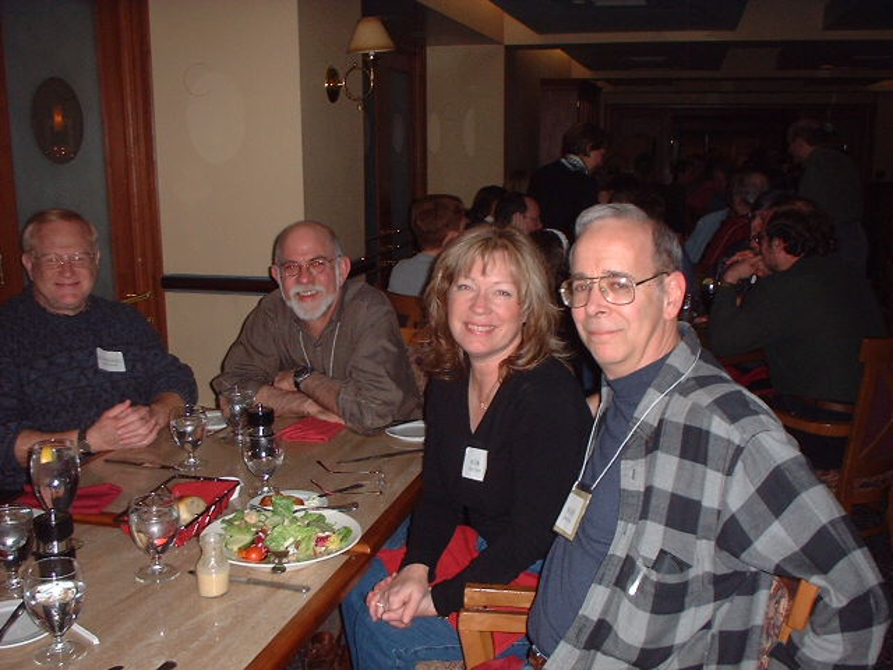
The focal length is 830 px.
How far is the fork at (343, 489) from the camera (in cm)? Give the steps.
Edges: (313, 484), (385, 485)
Actual size parallel to the image plane ≈ 16.9 cm
Size in the image = √((385 − 313)² + (485 − 484)²) = 72 px
Distance = focal length × actual size ÷ size in the image = 830 × 16.9 ÷ 72 = 194.8 cm
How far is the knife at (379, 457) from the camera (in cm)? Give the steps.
Edges: (336, 464), (422, 449)
Actual size parallel to the image plane ≈ 23.3 cm
Size in the image = √((422 − 336)² + (464 − 449)²) = 87 px
Distance = focal length × actual size ÷ size in the image = 830 × 23.3 ÷ 87 = 222.3 cm
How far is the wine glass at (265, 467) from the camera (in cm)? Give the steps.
Edges: (249, 436), (273, 492)
Actual size parallel to the image plane ≈ 13.8 cm
Size in the image = √((273 − 249)² + (492 − 436)²) = 61 px
Distance = focal length × actual size ÷ size in the image = 830 × 13.8 ÷ 61 = 187.8 cm
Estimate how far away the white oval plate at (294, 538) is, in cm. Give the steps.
Edges: (207, 530), (360, 527)
Actual size parallel to the image plane ≈ 30.4 cm
Size in the image = √((360 − 207)² + (530 − 527)²) = 153 px
Distance = focal length × actual size ÷ size in the image = 830 × 30.4 ÷ 153 = 164.9 cm
